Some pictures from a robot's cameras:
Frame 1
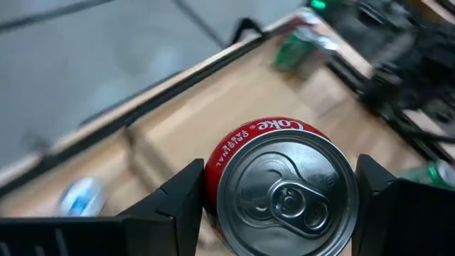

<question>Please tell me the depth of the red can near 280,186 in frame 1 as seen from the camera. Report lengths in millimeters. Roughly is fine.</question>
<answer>83 mm</answer>
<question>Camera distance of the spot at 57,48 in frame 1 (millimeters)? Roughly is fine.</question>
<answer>1404 mm</answer>
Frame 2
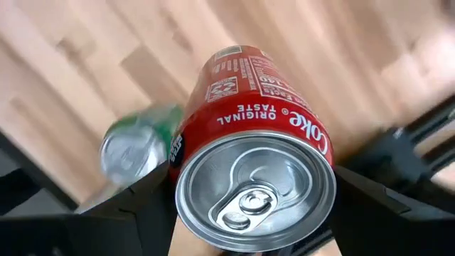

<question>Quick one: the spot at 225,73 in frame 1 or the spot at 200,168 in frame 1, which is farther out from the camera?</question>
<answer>the spot at 225,73 in frame 1</answer>
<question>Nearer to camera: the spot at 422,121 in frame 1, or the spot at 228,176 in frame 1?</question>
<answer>the spot at 228,176 in frame 1</answer>
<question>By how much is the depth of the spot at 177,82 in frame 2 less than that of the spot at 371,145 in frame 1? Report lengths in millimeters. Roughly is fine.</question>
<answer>354 mm</answer>
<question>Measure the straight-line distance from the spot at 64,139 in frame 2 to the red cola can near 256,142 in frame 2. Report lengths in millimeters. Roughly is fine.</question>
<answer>343 mm</answer>
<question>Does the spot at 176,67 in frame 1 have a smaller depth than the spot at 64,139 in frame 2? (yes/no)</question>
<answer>no</answer>
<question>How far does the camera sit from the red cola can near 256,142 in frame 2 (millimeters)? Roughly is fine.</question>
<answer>72 mm</answer>
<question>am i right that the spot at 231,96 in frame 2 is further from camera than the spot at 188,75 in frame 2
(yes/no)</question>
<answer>no</answer>
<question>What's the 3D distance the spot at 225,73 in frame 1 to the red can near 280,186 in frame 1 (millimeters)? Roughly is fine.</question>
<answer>551 mm</answer>
